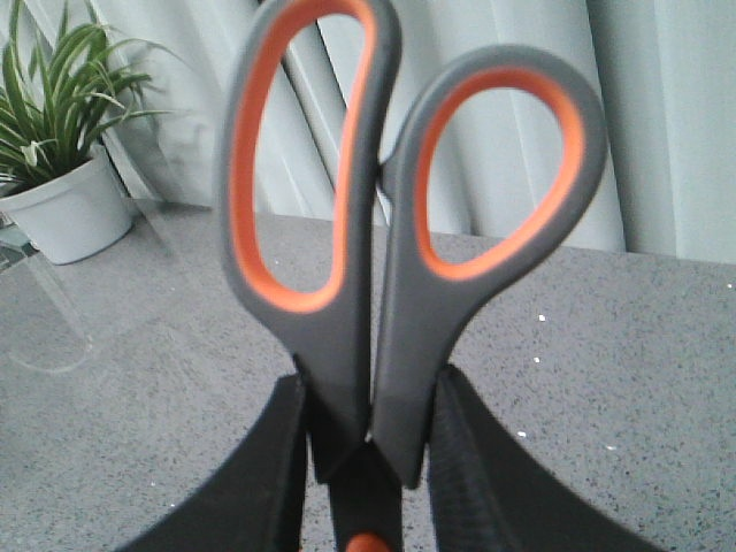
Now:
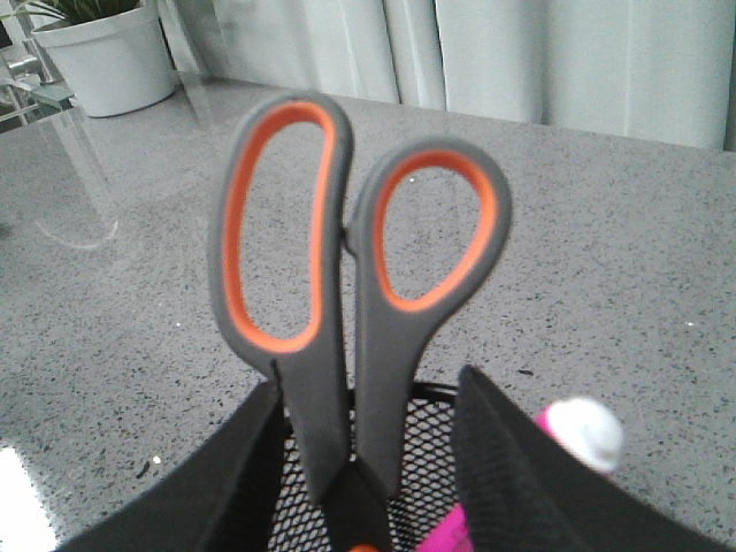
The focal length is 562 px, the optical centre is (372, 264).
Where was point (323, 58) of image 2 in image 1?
[268, 183]
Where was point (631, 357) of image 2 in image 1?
hidden
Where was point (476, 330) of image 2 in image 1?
hidden
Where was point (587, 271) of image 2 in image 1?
[521, 400]
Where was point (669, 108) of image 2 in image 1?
hidden
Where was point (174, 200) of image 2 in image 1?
[151, 358]
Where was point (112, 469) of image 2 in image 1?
out of view
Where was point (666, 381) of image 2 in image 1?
hidden
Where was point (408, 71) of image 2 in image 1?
hidden
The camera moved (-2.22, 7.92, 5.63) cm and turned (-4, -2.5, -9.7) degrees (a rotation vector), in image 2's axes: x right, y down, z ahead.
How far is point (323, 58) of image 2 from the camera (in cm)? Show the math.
Match in image 1: (268, 183)
Lens distortion: small
Without the rotation = (268, 183) rotated by (4, 2.5, 9.7) degrees = (310, 129)
Disparity in y = 129 − 58 = 71 px
Pixels from centre = 129 − 264 = -135 px
Depth = (focal length × move down − pixels from centre × move ahead) ÷ disparity = (562 × 7.92 − (-135) × 5.63) ÷ 71 = (4451.04 − (-760.05)) ÷ 71 = 5211.09 ÷ 71 = 73.4 cm
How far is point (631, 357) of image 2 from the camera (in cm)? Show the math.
Match in image 1: hidden, so can't triangulate
Depth by eye ≈ 27.0 cm
